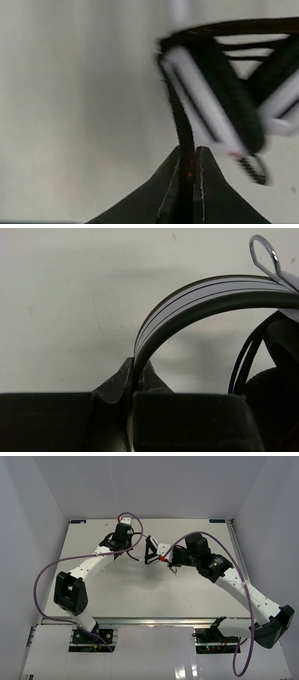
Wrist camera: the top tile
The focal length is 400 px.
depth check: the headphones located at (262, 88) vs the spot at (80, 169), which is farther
My answer is the spot at (80, 169).
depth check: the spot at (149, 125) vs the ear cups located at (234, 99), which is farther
My answer is the spot at (149, 125).
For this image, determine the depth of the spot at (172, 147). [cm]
Looks like 45.1 cm.
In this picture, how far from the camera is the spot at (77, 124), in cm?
The spot at (77, 124) sits about 41.2 cm away.
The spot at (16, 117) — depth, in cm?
Approximately 39.0 cm.
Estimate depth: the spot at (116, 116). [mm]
I'd estimate 428 mm.
